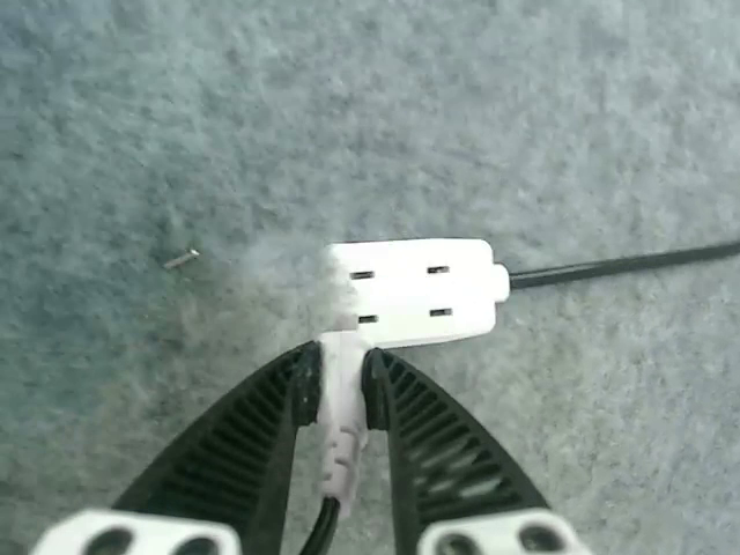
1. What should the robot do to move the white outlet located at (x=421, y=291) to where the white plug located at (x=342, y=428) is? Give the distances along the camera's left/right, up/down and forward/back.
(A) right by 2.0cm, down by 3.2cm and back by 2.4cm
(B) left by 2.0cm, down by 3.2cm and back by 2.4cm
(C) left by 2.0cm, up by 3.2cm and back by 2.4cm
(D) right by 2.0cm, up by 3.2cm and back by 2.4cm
B
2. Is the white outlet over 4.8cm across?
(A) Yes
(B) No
B
